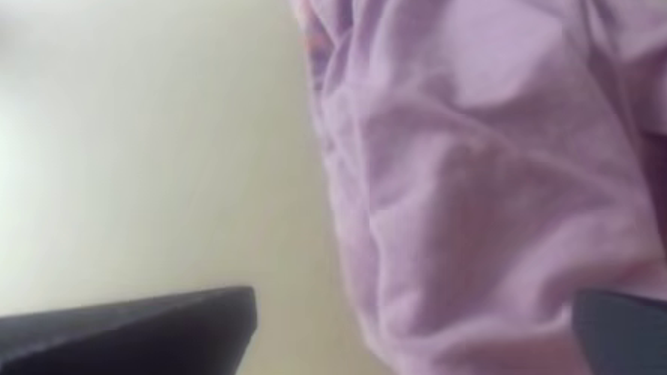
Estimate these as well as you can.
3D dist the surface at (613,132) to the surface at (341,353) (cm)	14.2
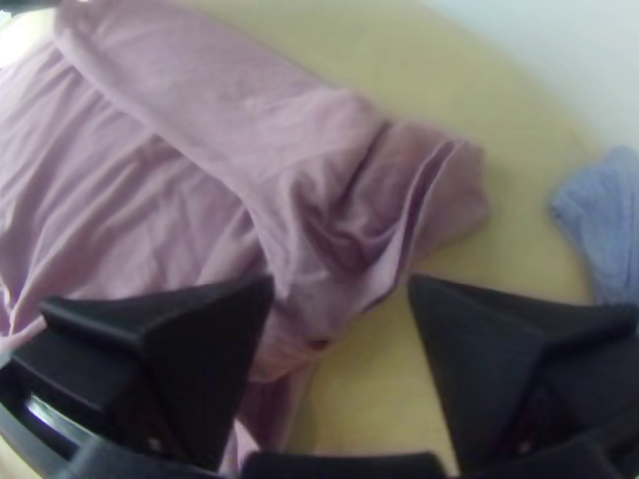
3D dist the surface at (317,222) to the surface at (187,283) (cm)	8.1
